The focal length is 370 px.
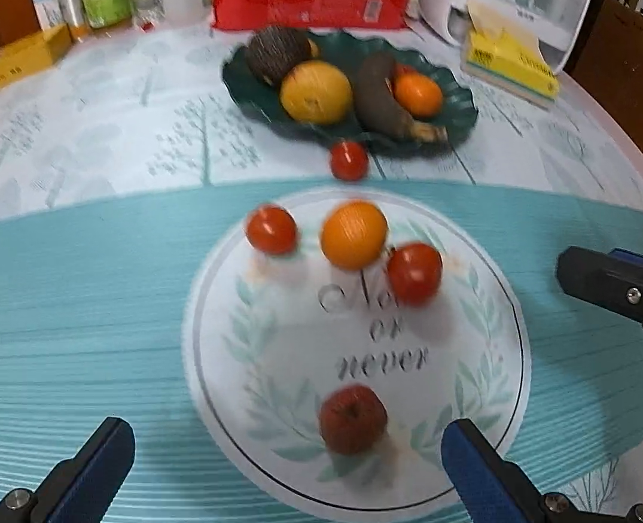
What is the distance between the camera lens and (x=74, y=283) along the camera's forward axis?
0.19m

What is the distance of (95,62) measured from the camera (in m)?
0.38

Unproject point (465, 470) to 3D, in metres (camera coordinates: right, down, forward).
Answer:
(0.043, 0.058, 0.087)

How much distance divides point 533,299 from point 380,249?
121 mm

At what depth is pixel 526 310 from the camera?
217mm

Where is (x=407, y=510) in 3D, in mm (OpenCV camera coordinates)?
(44, 115, 142)

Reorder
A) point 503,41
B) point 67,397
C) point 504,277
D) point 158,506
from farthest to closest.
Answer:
1. point 503,41
2. point 504,277
3. point 67,397
4. point 158,506

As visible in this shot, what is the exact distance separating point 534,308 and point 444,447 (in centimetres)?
15.7

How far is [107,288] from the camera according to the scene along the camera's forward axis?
0.19 m

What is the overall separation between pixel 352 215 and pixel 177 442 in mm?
143

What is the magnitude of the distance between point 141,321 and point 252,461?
0.10 meters

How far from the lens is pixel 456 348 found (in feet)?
0.64

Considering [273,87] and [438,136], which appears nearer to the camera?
[438,136]

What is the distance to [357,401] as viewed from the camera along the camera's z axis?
0.15 metres

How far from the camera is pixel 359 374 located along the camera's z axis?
0.590 ft

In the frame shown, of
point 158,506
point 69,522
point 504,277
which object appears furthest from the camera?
point 504,277

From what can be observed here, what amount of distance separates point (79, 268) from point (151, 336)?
74mm

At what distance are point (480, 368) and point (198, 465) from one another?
0.16 m

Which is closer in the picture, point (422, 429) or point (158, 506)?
point (158, 506)

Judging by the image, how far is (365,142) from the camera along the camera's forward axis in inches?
11.33

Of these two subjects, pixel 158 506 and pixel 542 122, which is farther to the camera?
pixel 542 122

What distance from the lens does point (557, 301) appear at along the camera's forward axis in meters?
0.23

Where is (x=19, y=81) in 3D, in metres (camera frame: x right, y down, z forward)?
(-0.439, -0.303, 0.369)
